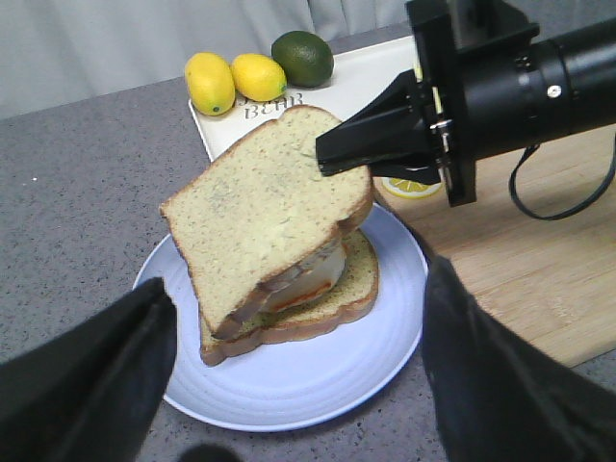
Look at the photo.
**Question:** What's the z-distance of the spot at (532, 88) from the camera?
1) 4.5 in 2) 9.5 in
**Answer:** 2) 9.5 in

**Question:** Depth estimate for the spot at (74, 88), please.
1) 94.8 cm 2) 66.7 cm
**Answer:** 2) 66.7 cm

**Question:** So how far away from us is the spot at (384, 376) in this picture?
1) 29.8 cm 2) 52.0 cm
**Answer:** 1) 29.8 cm

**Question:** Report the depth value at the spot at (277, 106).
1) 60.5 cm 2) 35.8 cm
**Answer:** 1) 60.5 cm

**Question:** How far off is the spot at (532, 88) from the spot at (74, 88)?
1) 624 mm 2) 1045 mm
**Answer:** 1) 624 mm

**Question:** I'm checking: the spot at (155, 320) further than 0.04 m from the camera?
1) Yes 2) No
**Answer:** 1) Yes

